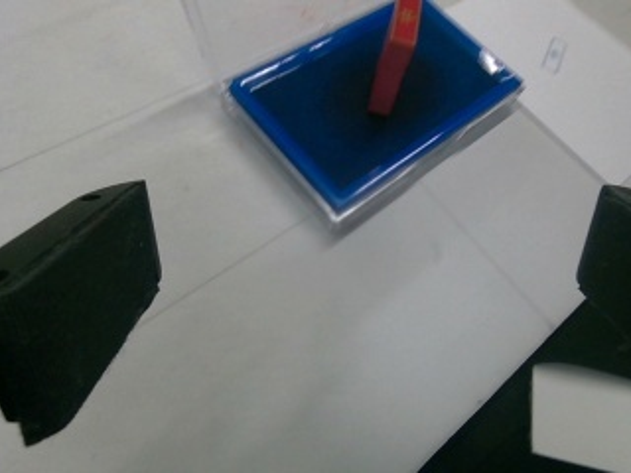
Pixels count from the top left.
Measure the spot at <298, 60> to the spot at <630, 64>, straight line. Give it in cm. 21.5 centimeters
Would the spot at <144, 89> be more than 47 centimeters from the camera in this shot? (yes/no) no
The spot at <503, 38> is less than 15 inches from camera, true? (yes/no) yes
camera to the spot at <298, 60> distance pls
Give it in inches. 8.4 inches
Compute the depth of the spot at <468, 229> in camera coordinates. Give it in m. 0.200 meters
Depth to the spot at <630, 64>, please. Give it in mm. 260 millimeters
